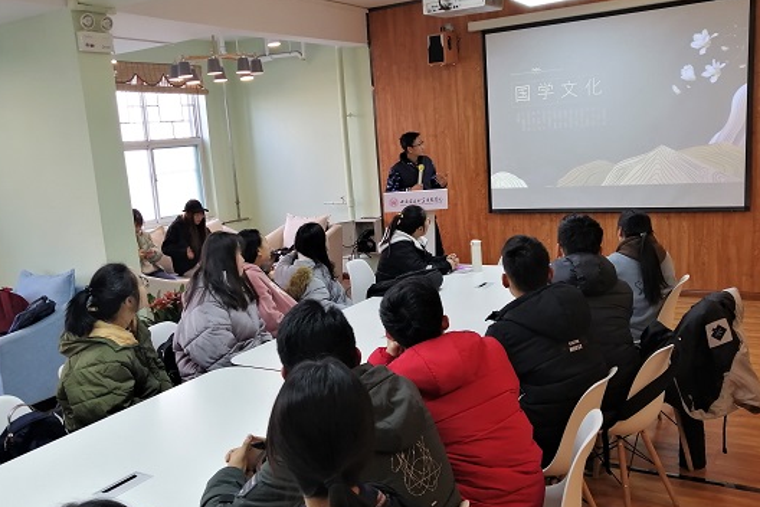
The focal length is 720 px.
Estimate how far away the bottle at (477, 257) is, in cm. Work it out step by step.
Edges: (475, 239), (477, 271)
True size ≈ 22.5 cm
Apparent size = √((477 − 475)² + (271 − 239)²) = 32 px
Depth = focal length × true size ÷ apparent size = 720 × 22.5 ÷ 32 = 506.2 cm
